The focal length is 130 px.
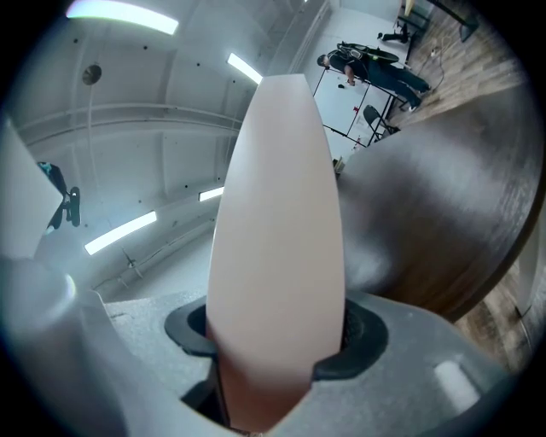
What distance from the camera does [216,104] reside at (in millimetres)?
2259

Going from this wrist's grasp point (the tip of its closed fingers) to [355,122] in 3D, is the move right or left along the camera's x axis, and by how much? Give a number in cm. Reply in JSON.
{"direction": "right", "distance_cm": 208.3}

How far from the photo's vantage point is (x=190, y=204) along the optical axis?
2.985 metres

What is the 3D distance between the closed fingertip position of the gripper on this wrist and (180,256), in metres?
3.712

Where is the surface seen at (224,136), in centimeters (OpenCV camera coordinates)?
(-130.3, -219.2, 300.8)

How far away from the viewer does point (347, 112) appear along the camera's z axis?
1.830 metres

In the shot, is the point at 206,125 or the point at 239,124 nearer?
the point at 206,125

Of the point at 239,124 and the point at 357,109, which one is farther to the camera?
the point at 239,124

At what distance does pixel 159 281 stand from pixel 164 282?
11.5cm

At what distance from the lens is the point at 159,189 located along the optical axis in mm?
2094

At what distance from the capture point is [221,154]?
3260 mm

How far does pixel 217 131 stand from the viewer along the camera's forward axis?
2.563m

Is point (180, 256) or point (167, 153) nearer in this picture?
point (167, 153)

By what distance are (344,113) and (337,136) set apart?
1.205 meters

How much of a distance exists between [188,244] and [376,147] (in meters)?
4.034

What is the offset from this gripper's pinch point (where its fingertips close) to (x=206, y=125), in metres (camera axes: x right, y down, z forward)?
(-1.420, -2.047, 2.136)

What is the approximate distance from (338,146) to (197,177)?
3815 millimetres

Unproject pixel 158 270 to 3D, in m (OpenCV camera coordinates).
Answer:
(-2.677, 1.212, 2.294)

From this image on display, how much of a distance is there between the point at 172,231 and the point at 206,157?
79.85 inches

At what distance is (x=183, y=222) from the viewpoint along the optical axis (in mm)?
3006

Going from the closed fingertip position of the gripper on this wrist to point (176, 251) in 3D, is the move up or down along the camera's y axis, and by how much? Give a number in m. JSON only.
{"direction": "down", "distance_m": 0.794}

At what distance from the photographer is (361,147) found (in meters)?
2.812

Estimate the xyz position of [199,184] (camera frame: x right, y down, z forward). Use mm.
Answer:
(-1944, -893, 3061)

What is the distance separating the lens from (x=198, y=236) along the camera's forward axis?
3.481m

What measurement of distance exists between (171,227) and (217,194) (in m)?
1.435
